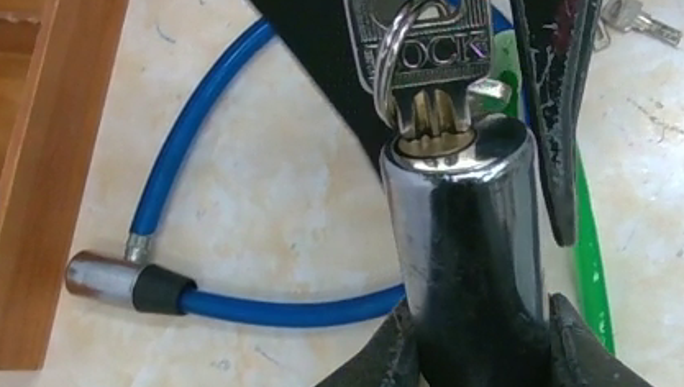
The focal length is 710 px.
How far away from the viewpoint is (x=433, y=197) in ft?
0.297

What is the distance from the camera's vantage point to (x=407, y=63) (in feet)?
0.308

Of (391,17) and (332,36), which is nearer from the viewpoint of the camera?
(391,17)

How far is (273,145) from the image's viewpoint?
388mm

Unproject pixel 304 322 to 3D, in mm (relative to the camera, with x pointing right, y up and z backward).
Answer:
(-17, -61, -346)

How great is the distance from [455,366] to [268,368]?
26.7 cm

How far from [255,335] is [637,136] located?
213 millimetres

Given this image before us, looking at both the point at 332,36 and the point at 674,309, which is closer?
the point at 332,36

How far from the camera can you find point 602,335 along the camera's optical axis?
302 millimetres

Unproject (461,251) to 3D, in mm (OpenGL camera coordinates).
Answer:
(16, -8, -94)

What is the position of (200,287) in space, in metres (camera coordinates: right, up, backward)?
(-0.069, -0.048, -0.381)

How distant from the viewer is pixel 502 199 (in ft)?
0.298

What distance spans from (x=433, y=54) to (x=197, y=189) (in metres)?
0.315

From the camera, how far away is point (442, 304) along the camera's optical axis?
0.099m

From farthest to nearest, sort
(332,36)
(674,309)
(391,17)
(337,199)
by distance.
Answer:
(337,199)
(674,309)
(332,36)
(391,17)

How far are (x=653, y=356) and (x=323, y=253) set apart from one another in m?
0.168

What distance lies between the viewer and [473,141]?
0.307 ft

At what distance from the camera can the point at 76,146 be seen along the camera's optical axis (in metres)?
0.411

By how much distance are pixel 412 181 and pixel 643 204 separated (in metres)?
0.263

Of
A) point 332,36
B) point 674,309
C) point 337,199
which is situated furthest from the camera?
point 337,199

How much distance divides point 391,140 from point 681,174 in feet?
0.877

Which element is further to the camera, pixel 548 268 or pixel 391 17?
pixel 548 268

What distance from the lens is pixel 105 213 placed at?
41.0 centimetres
